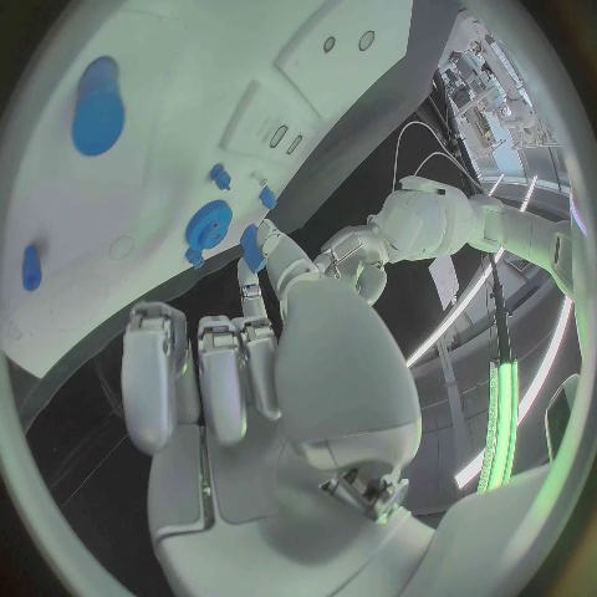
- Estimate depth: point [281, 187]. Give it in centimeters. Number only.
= 26.9
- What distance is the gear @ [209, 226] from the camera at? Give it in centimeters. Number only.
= 16.7
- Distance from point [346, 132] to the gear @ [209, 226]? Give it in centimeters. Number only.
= 27.2
